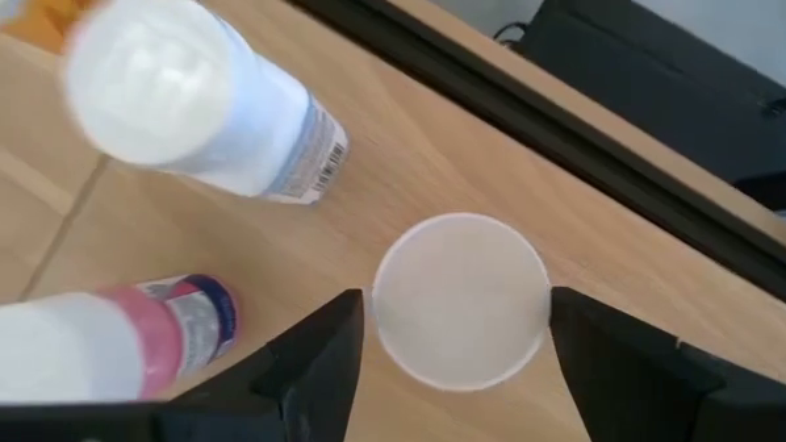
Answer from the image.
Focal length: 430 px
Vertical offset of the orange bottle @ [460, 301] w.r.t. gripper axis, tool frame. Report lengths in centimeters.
0.5 up
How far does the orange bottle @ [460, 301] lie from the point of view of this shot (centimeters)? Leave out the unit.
10.3
